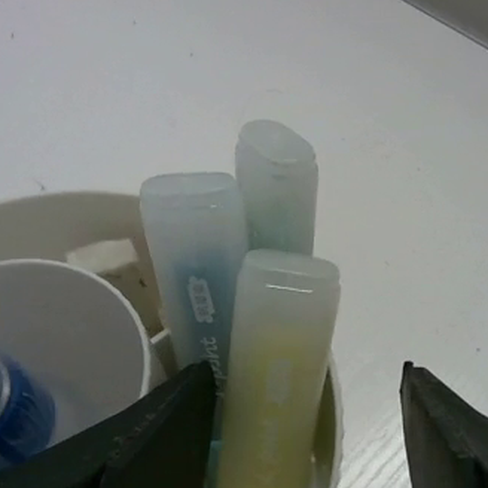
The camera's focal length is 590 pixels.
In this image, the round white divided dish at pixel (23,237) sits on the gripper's left.
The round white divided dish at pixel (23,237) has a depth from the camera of 0.175 metres.
